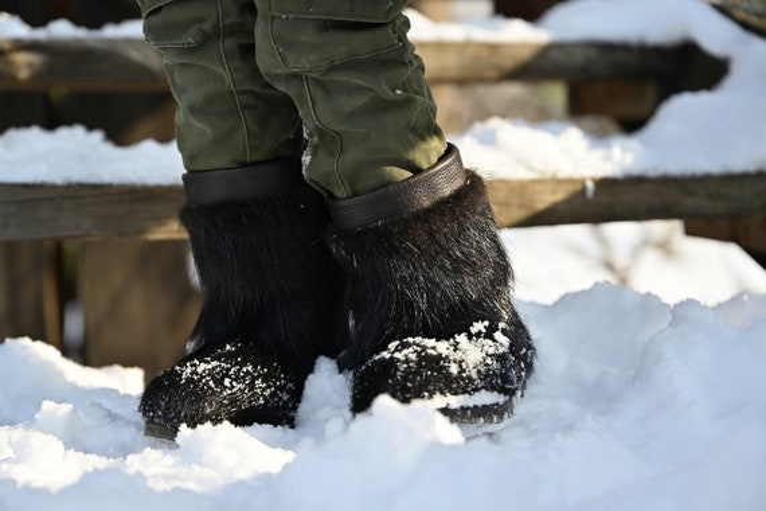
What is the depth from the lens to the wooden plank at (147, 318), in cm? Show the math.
Opposite edges: (146, 240), (147, 380)
Real span parallel to the image plane ~ 19.7 cm
Span in the image = sqrt((147 - 146)**2 + (380 - 240)**2) = 140 px
Focal length ~ 3690 px
Depth = focal length * real span / span in the image = 3690 * 19.7 / 140 = 519.2 cm
